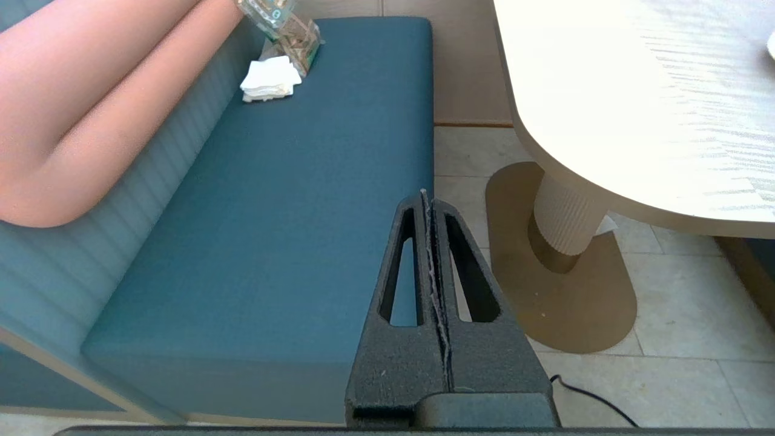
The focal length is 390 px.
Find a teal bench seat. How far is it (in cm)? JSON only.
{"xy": [224, 332], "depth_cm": 60.1}
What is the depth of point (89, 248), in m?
0.607
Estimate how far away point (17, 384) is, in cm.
73.8
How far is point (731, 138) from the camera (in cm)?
39.5
